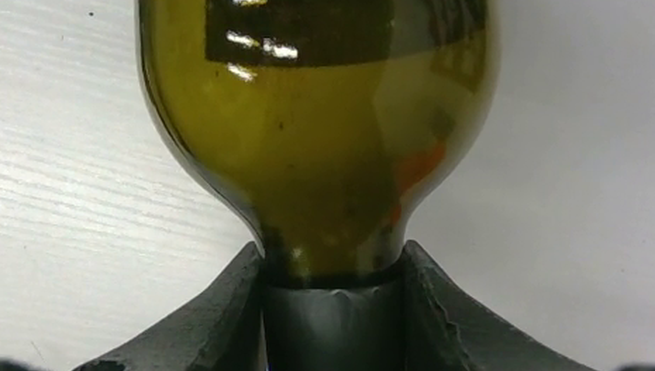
Input: I want to know how far the shoulder near [319, 98] is from the point at [352, 105]. Answer in a sentence.
Output: The segment joining the shoulder near [319, 98] and the point at [352, 105] has a length of 6 millimeters.
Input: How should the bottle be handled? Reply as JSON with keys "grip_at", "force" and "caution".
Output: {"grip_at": "neck", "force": "firm but gentle", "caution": "glass can slip or break"}
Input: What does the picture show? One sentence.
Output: A green glass bottle with a dark-wrapped neck sits between two black gripper fingers over a pale, lightly grained surface.
Input: Which of the point at [352, 105] or the point at [612, 93] is the shorter distance from the camera? Answer in a sentence.
Output: Between the point at [352, 105] and the point at [612, 93], the one more in the foreground is the point at [352, 105].
Input: Depth ordering question: the point at [126, 281] in front of the shoulder near [319, 98] relative to the camera?
Output: no
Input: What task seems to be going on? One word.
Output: Grasping
